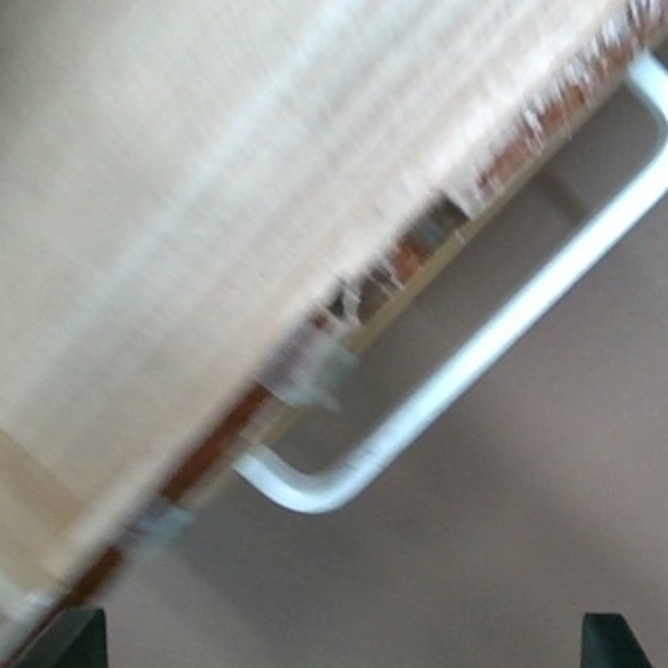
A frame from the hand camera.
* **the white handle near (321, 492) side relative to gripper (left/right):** left
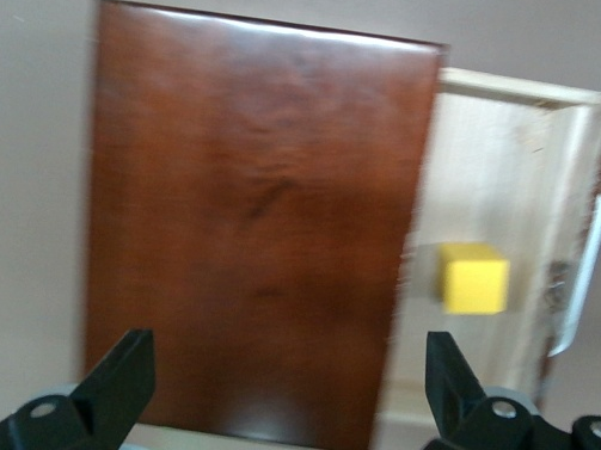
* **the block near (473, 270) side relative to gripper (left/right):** right
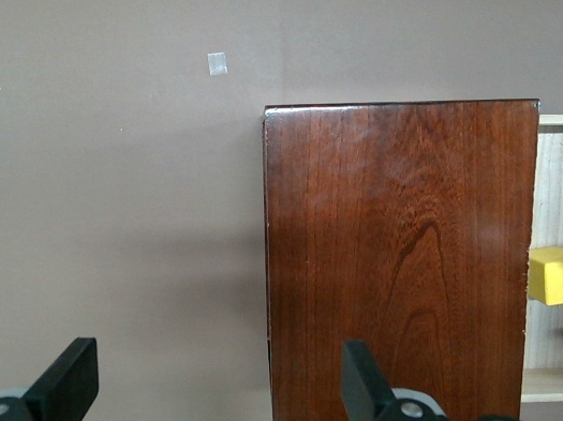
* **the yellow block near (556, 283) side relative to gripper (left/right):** right
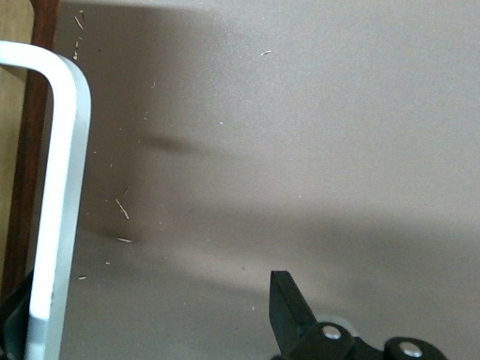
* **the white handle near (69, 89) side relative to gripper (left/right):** left
